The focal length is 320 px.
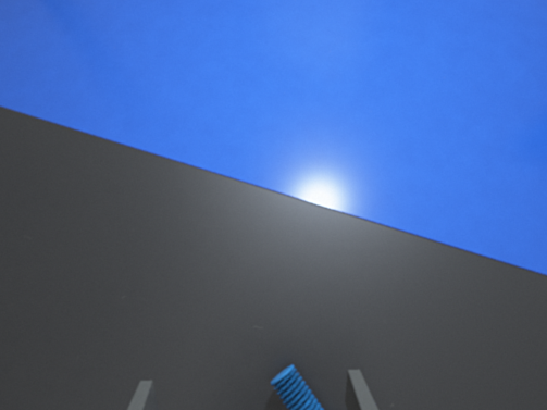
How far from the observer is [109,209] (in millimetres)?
278

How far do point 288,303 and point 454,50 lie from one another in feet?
4.15

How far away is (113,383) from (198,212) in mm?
144

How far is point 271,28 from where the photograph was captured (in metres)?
1.24

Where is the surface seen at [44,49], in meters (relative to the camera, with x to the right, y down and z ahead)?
(-0.913, -0.614, 1.276)

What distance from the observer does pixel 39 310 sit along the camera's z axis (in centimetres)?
25.1

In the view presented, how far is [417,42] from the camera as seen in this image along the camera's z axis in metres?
1.18

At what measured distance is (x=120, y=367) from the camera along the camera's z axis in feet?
0.77

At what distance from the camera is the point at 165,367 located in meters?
0.23

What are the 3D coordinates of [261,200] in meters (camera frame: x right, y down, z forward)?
(-0.011, -0.003, 0.273)

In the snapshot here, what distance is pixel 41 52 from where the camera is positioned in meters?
1.27

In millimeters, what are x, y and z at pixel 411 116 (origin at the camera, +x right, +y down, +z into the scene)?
(454, -288, 1080)

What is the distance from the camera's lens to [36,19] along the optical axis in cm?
133.4

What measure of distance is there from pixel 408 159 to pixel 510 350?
2.889ft

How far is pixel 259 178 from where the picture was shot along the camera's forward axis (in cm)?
103.6
